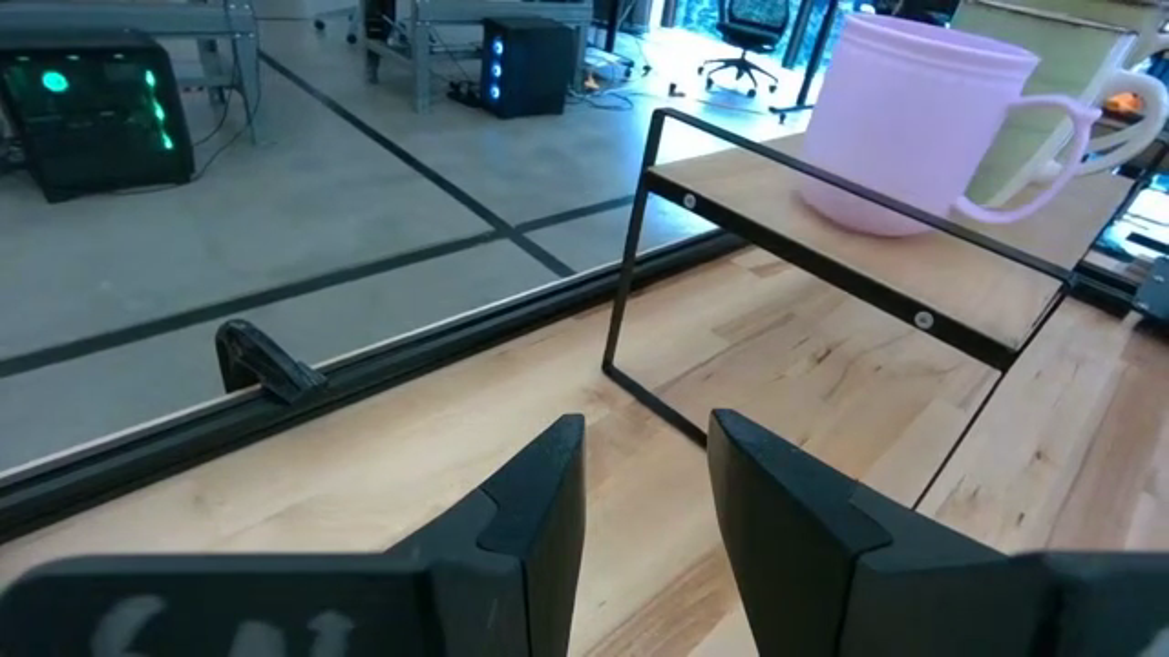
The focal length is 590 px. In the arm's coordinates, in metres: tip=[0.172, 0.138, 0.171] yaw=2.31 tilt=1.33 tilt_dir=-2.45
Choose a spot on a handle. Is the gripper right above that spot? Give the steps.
Handle: at (1082, 115)
Spot straight below the gripper: below the picture
Offset right in the picture ≈ 0.197 m
Offset up in the picture ≈ 0.182 m
Picture right, in the arm's axes = (cos(yaw), sin(yaw)) = (cos(2.31), sin(2.31)) = (-0.674, 0.739)
Picture up, in the arm's axes = (-sin(yaw), cos(yaw)) = (-0.739, -0.674)
Move = offset right × picture right + offset up × picture up = 0.197 × (-0.674, 0.739) + 0.182 × (-0.739, -0.674) = (-0.267, 0.023) m
New position = tip + move = (0.172, 0.138) + (-0.267, 0.023) = (-0.095, 0.161) m
Distance to move = √((-0.267)² + 0.023²) = 0.268 m
Lined up (within 0.02 m)? 0.268 ≥ 0.02, so no
